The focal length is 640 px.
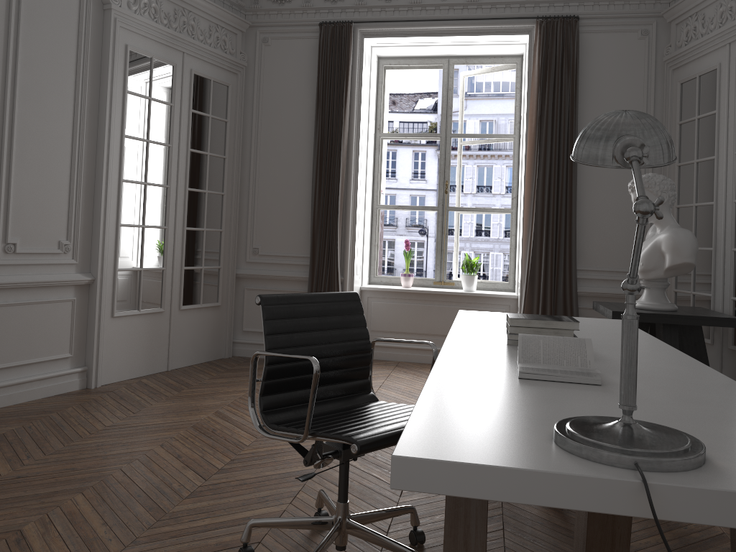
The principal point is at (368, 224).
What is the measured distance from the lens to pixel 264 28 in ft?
19.9

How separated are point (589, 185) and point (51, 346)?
14.3 feet

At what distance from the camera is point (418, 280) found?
6.35m

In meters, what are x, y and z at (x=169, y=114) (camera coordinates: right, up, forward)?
(-1.61, 0.89, 5.15)

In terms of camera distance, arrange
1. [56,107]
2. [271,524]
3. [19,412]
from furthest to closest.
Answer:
[56,107] → [19,412] → [271,524]

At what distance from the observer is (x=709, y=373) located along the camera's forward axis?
202 centimetres

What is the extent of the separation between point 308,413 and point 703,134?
4113mm

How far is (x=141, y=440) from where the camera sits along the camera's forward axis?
344 cm

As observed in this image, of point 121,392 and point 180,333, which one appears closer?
point 121,392

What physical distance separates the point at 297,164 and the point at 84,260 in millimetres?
2140

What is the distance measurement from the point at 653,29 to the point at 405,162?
4.40 m

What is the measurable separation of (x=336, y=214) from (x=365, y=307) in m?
1.01

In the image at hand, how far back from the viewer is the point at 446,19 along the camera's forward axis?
5718 millimetres

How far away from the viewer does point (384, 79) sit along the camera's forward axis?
665cm

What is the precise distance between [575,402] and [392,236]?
7.71 m

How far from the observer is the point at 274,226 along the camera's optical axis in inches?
235

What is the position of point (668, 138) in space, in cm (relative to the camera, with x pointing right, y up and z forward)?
(65, 19, 137)

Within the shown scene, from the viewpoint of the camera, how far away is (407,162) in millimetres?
9298

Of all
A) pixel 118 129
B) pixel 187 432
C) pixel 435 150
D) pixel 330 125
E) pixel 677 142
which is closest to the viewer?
pixel 187 432

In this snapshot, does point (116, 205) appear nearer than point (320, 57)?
Yes

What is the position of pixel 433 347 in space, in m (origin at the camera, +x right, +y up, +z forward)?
(0.24, -0.45, 2.30)

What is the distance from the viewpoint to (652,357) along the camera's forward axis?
2.28 m

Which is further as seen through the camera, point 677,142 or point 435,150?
point 435,150
